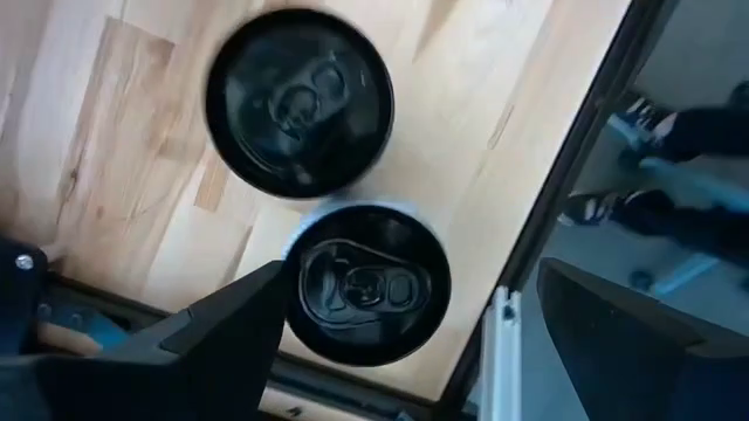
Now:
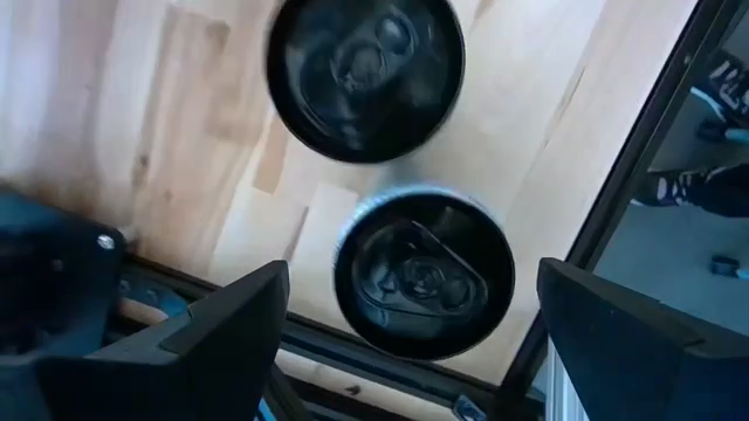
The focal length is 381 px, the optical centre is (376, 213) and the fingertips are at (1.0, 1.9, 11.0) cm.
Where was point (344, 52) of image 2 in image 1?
[282, 94]
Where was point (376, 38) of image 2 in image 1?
[312, 83]
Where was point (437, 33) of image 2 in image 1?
[368, 80]
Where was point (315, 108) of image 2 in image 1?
[252, 142]
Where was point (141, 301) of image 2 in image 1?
[64, 325]
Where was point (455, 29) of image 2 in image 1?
[385, 77]
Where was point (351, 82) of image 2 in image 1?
[288, 122]
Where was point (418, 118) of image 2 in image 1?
[354, 152]
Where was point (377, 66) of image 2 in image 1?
[313, 108]
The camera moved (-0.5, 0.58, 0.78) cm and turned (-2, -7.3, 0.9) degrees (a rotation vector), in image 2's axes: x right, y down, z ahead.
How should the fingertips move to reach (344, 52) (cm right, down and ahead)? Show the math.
Match in image 1: (282, 94)
Lens distortion: small
With the camera's turn undone = (282, 94) rotated by (2, 7.3, -0.9) degrees = (330, 83)
Shift in y = 83 - 52 = 31 px
Pixels from centre = 83 - 213 = -130 px
Depth = (focal length * move down - pixels from centre * move ahead) / shift = (381 * 0.58 - (-130) * 0.78) / 31 = (220.98 - (-101.4)) / 31 = 322.38 / 31 = 10.4 cm
Right of the camera = (x - centre x) * depth / focal length = (344 - 376) * 10.4 / 381 = -0.9 cm
Down from the camera = (y - centre y) * depth / focal length = (52 - 213) * 10.4 / 381 = -4.4 cm
From the fingertips = (right, down, depth) - fingertips = (-0.9, -4.4, 10.4) - (1.0, 1.9, 11.0) = (-1.9, -6.3, -0.6) cm
Between the fingers? no
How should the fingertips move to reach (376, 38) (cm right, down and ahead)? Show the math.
Match in image 1: (312, 83)
Lens distortion: small
With the camera's turn undone = (312, 83) rotated by (2, 7.3, -0.9) degrees = (359, 70)
Shift in y = 70 - 38 = 32 px
Pixels from centre = 70 - 213 = -143 px
Depth = (focal length * move down - pixels from centre * move ahead) / shift = (381 * 0.58 - (-143) * 0.78) / 32 = (220.98 - (-111.54)) / 32 = 332.52 / 32 = 10.4 cm
Right of the camera = (x - centre x) * depth / focal length = (376 - 376) * 10.4 / 381 = 0.0 cm
Down from the camera = (y - centre y) * depth / focal length = (38 - 213) * 10.4 / 381 = -4.8 cm
From the fingertips = (right, down, depth) - fingertips = (0.0, -4.8, 10.4) - (1.0, 1.9, 11.0) = (-1.0, -6.7, -0.6) cm
Between the fingers? no
